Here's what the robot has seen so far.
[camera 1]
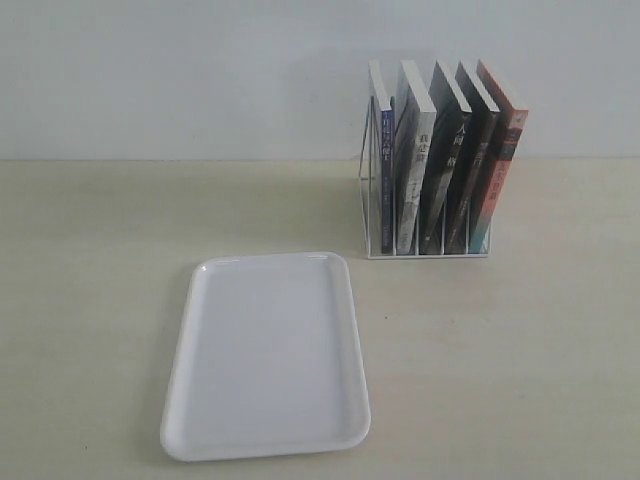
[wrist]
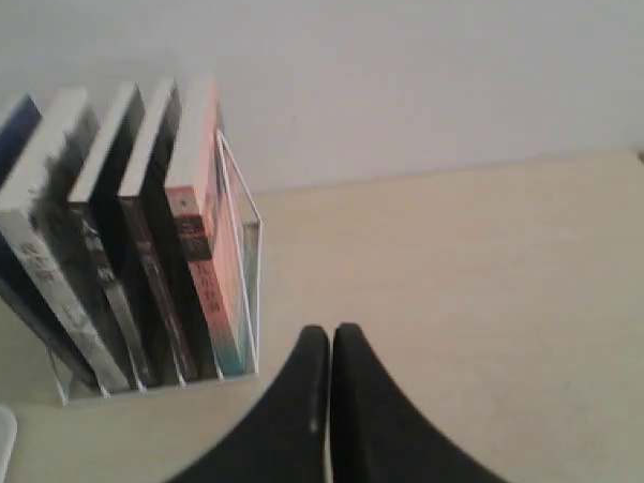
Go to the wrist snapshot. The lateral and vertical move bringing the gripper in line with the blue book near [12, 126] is 230 mm left and 2 mm up.
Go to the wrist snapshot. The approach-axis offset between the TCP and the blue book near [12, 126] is 288 mm.
